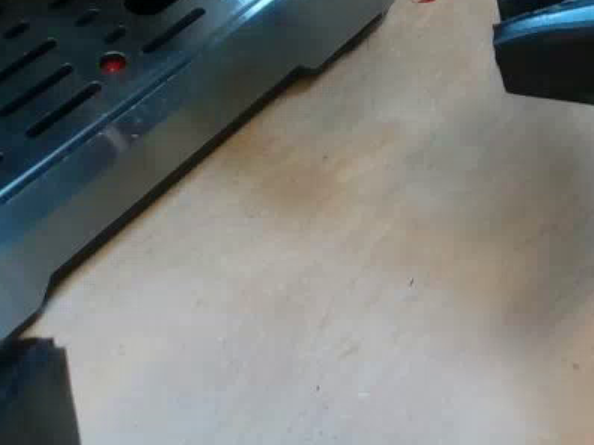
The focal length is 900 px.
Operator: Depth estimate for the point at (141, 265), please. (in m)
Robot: ~0.38 m.
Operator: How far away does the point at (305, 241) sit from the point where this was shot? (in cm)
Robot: ~39 cm.
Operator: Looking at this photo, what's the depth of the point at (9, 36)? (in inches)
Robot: ~15 in.
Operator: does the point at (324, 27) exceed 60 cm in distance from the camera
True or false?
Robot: False.
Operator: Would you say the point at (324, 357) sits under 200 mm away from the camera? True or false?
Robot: False.
